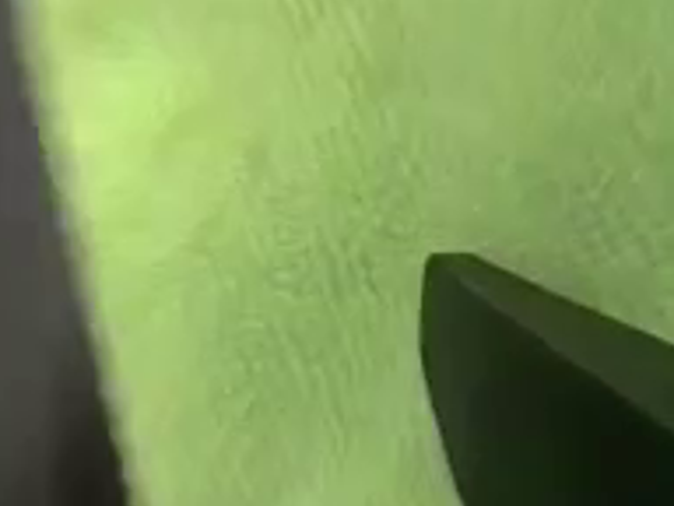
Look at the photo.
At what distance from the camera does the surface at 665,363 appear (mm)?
88
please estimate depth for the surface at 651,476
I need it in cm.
7.9
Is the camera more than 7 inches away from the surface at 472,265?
Nope
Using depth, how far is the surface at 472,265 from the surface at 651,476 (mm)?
32
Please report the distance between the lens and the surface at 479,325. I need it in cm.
10.0
